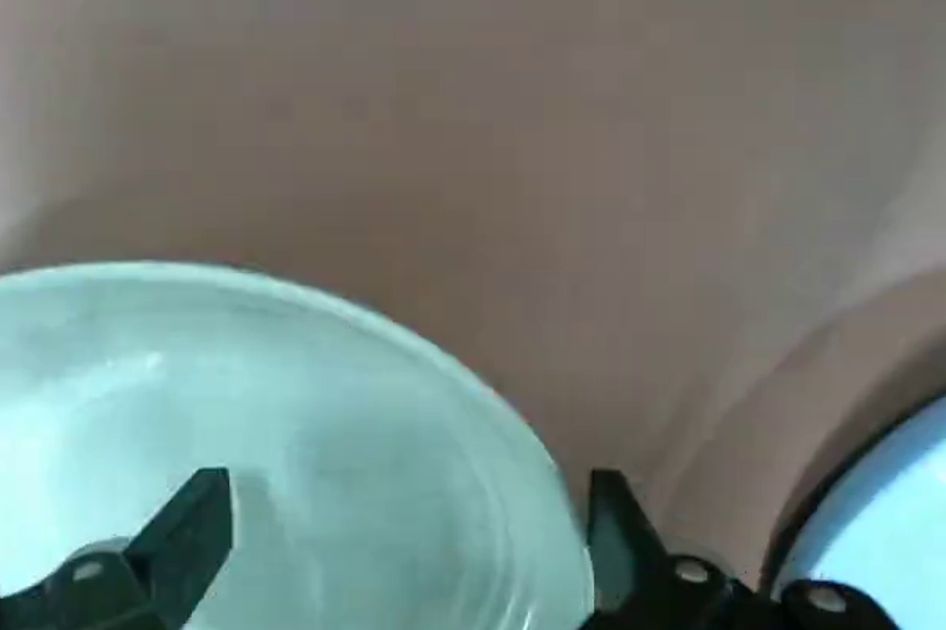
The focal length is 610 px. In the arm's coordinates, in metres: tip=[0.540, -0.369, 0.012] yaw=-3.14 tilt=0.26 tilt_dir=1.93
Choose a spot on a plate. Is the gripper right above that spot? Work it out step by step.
Plate: at (403, 511)
Where the gripper would land: (413, 477)
Gap right in the image ≈ -0.003 m
Gap up in the image ≈ -0.010 m
Image right, in the arm's axes = (cos(yaw), sin(yaw)) = (cos(-3.14), sin(-3.14)) = (-1.000, -0.002)
Image up, in the arm's axes = (-sin(yaw), cos(yaw)) = (0.002, -1.000)
Move = gap right * image right + gap up * image up = -0.003 * (-1.000, -0.002) + (-0.010) * (0.002, -1.000) = (0.003, 0.010) m
Target = tip + move = (0.540, -0.369) + (0.003, 0.010) = (0.543, -0.359) m
Distance to move = sqrt(0.003^2 + 0.010^2) = 0.010 m
Lined up (within 0.02 m)? 0.010 < 0.02, so yes
